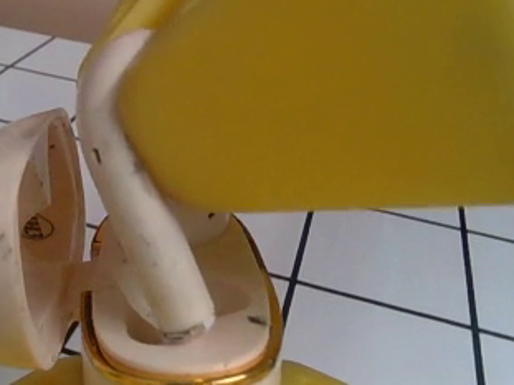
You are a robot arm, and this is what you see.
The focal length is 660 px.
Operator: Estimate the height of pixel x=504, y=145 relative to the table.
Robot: Its height is 220 mm.
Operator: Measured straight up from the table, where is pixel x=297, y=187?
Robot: It's 212 mm up.
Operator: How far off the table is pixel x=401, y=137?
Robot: It's 219 mm up.
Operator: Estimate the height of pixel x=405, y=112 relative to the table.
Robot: Its height is 221 mm.
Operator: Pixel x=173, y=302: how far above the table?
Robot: Its height is 198 mm.
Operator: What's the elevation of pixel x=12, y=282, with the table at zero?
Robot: It's 202 mm up.
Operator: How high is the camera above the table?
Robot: The camera is at 243 mm.
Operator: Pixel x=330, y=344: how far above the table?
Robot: It's 0 mm up.
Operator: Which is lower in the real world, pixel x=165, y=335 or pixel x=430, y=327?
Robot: It's pixel x=430, y=327.
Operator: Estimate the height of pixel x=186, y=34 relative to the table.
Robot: Its height is 224 mm.
